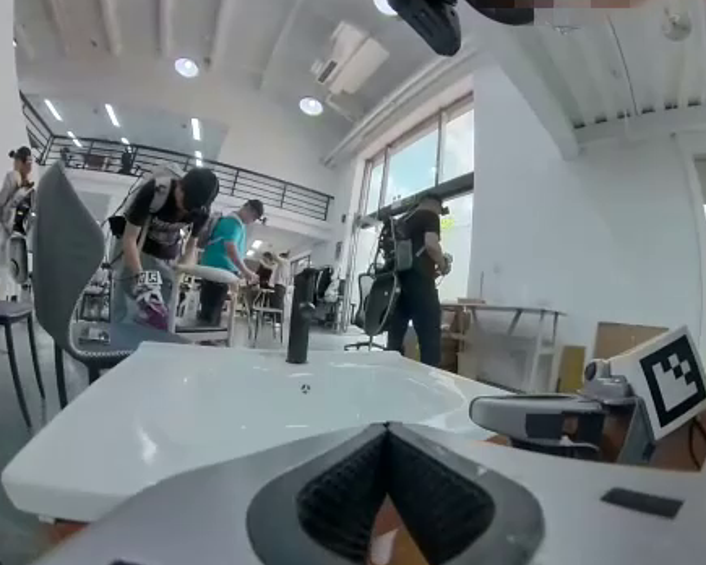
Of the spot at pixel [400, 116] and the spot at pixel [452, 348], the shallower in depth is the spot at pixel [452, 348].
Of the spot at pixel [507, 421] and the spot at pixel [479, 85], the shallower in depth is the spot at pixel [507, 421].
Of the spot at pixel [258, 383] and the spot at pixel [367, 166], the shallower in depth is the spot at pixel [258, 383].
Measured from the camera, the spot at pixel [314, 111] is 4.9 m away.
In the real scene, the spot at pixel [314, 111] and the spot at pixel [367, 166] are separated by 1.8 m, point to point.
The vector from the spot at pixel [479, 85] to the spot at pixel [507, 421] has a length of 4.4 m.
